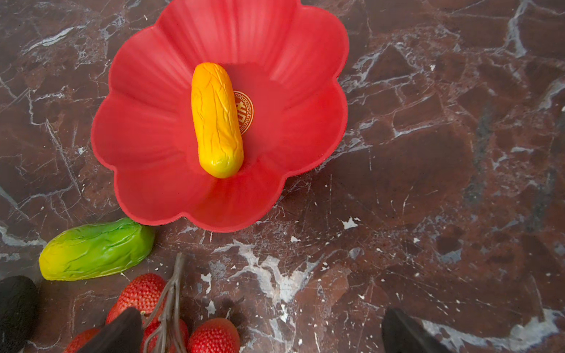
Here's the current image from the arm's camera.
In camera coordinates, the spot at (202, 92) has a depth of 9.1 inches.
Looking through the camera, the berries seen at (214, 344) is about 6.9 inches away.
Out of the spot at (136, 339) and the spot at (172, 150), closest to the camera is the spot at (136, 339).
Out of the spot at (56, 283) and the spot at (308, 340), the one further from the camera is the spot at (56, 283).
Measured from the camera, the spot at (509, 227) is 8.1 inches away.
